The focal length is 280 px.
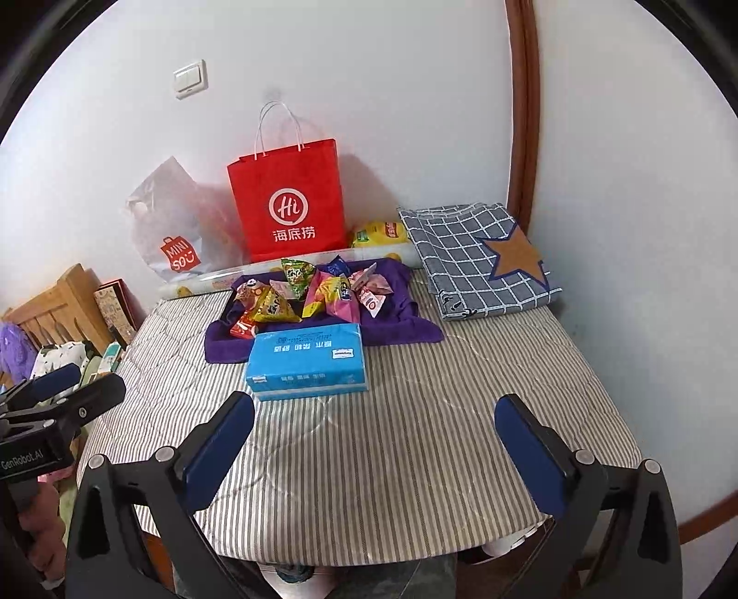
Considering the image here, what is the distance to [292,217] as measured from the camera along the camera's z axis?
1.845 ft

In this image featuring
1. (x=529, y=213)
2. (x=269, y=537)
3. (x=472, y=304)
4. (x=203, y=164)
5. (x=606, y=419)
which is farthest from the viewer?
(x=529, y=213)

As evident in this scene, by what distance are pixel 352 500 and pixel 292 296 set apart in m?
0.371

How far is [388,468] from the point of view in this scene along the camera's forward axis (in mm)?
289

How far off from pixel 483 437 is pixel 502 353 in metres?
0.152

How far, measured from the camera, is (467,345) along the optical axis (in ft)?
1.409

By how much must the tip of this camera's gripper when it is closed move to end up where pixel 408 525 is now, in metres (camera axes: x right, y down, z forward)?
(0.035, 0.186, 0.105)

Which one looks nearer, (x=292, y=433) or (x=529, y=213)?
(x=292, y=433)

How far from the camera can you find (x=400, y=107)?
52.6 cm

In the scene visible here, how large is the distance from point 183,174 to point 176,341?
0.360 meters

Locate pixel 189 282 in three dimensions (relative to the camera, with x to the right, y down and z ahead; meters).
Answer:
(-0.432, -0.069, 0.560)

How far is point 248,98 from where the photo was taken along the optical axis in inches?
18.19

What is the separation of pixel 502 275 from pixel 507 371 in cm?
21.7

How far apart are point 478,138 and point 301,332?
2.043ft

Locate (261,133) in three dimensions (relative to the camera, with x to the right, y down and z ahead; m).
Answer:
(-0.262, -0.416, 0.526)

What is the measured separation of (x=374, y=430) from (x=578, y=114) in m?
0.697

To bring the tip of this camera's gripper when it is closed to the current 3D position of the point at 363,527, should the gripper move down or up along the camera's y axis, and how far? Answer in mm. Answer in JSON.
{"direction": "down", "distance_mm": 189}

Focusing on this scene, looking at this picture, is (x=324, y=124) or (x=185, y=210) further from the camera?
(x=324, y=124)

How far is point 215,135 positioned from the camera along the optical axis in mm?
502

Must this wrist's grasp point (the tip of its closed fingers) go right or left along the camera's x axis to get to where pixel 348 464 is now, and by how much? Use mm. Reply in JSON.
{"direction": "left", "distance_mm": 32}

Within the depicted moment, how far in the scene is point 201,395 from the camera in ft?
1.219

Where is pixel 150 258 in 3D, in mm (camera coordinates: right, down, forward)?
(-559, -134, 537)

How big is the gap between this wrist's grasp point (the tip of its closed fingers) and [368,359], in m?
0.293

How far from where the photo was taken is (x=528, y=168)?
1.934 ft

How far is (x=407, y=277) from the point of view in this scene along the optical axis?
0.566 m

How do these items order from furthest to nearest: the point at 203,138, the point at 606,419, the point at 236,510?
the point at 203,138 > the point at 606,419 > the point at 236,510
